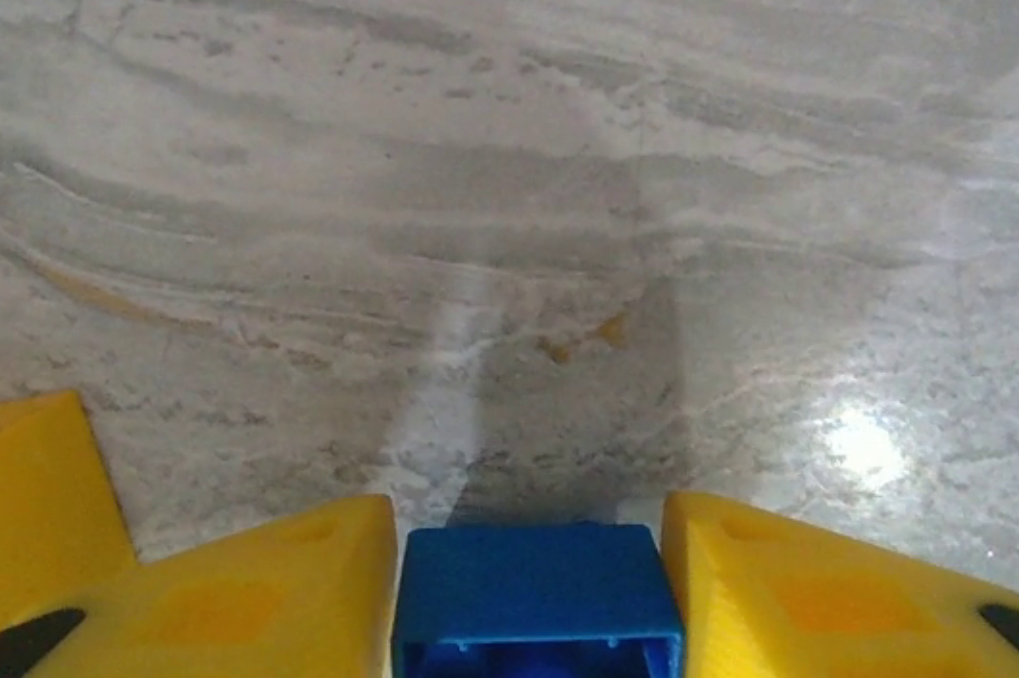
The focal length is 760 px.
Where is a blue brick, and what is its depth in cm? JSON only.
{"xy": [537, 621], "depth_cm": 7.8}
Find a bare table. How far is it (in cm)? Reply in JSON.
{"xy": [508, 137], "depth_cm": 9.0}
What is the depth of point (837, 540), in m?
0.07
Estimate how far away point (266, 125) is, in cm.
8.8
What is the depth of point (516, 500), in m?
0.10
